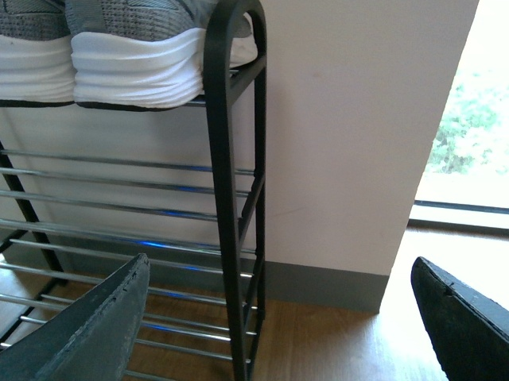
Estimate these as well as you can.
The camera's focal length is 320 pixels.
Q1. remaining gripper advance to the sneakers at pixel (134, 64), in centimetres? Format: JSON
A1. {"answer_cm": 15.0}

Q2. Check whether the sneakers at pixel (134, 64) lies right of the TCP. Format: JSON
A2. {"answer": false}

